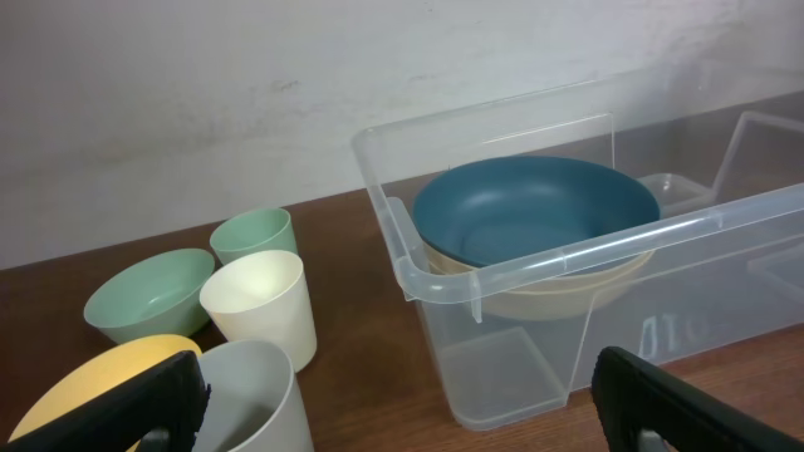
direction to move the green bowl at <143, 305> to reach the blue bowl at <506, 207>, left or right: right
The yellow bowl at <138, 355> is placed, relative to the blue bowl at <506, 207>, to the left in this shot.
